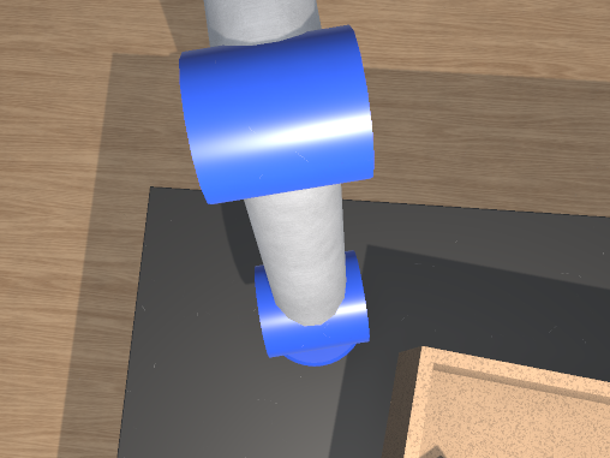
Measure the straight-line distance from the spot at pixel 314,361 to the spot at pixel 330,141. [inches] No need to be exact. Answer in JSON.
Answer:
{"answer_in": 20}
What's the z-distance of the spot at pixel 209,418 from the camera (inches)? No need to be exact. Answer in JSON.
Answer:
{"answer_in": 34}
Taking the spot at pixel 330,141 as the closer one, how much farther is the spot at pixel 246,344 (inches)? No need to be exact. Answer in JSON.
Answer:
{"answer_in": 19}
